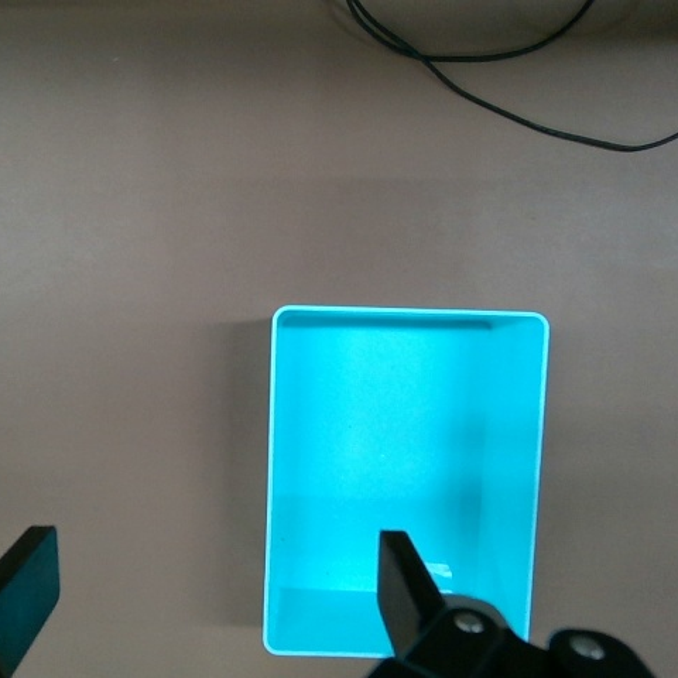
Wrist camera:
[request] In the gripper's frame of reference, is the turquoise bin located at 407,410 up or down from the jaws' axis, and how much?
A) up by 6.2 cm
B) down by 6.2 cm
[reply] B
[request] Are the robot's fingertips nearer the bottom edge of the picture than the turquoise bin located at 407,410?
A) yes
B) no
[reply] A
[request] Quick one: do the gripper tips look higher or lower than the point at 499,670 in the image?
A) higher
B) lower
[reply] A
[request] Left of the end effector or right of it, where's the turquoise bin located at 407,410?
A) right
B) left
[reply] A
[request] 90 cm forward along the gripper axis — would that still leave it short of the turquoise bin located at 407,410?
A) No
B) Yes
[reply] A
